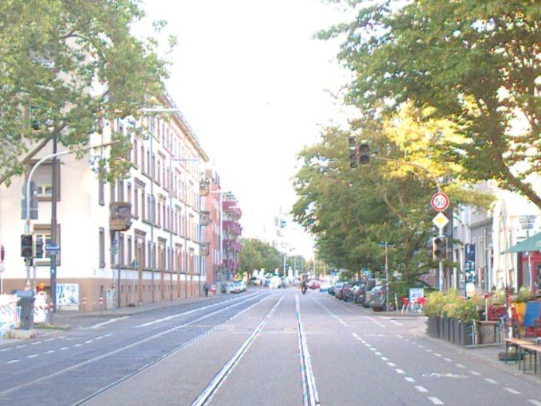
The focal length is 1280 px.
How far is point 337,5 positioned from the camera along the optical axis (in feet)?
105

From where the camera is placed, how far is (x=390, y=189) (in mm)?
69208

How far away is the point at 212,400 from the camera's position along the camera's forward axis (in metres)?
17.4

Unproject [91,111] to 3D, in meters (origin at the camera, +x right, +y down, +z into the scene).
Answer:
(-8.23, -4.03, 60.07)

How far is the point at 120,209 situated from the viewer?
7576 centimetres

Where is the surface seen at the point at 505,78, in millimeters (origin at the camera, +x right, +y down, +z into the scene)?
(5808, -2924, 31708)

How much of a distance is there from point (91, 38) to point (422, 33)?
3048cm

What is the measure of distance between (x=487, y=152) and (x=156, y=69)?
28540 millimetres

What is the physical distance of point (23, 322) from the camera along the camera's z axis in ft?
135

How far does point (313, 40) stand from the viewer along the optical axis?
3219 cm

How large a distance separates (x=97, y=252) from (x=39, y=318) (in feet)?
66.9

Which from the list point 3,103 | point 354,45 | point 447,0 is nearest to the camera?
point 447,0

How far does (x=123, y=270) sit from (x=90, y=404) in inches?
2436

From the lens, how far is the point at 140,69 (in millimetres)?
59211

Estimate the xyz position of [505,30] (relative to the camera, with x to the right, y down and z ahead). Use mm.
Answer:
(5454, -3803, 29779)

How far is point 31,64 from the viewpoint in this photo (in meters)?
55.9

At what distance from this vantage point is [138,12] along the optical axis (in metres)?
61.4

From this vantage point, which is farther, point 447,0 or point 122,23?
point 122,23

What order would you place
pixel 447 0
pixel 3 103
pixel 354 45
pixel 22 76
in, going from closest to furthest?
pixel 447 0
pixel 354 45
pixel 22 76
pixel 3 103

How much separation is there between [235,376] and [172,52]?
129 ft

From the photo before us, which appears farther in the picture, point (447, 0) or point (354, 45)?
point (354, 45)

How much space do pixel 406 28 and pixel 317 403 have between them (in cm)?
1695

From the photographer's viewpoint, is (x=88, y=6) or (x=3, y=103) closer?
(x=88, y=6)
